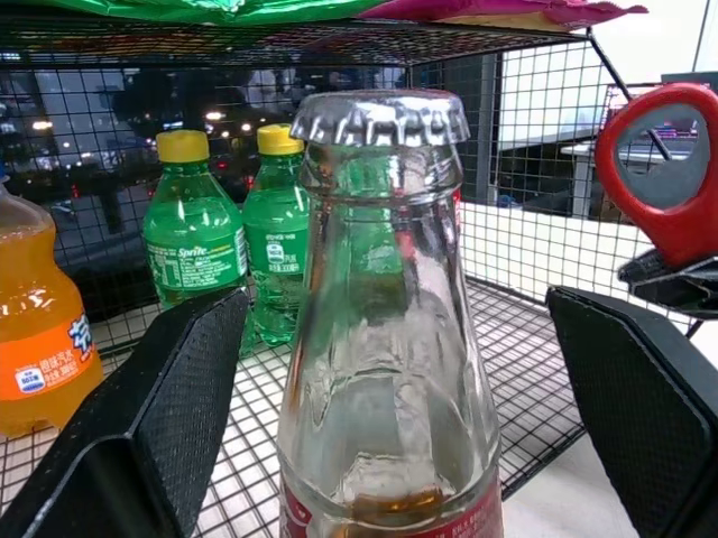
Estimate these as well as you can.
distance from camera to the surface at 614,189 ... 17 centimetres
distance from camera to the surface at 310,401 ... 8 centimetres
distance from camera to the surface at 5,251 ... 23 centimetres
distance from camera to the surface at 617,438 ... 7 centimetres
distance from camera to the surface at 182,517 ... 7 centimetres
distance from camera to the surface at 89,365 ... 27 centimetres
